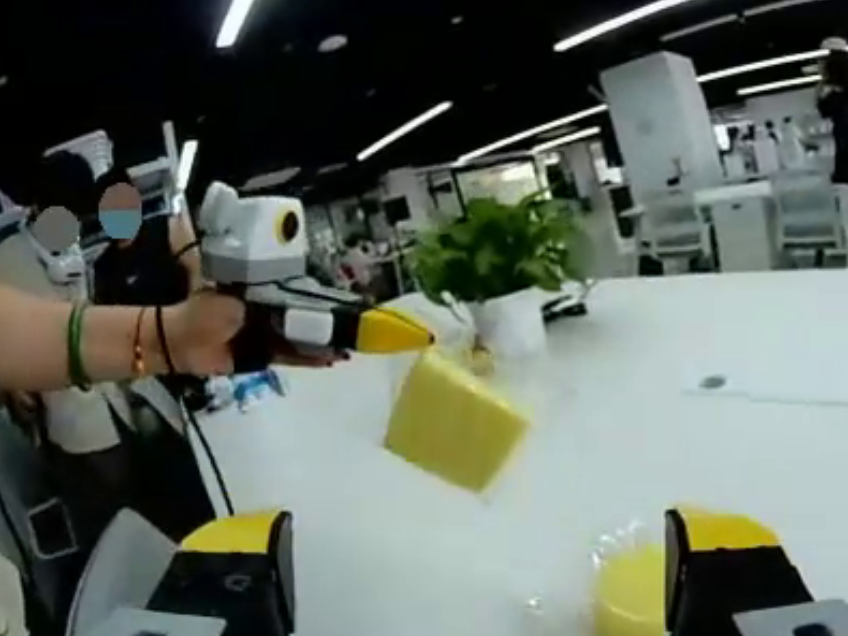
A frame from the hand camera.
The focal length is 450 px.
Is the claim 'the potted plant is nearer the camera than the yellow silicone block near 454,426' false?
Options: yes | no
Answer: yes
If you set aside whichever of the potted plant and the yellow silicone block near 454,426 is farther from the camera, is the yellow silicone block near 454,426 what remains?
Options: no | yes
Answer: yes
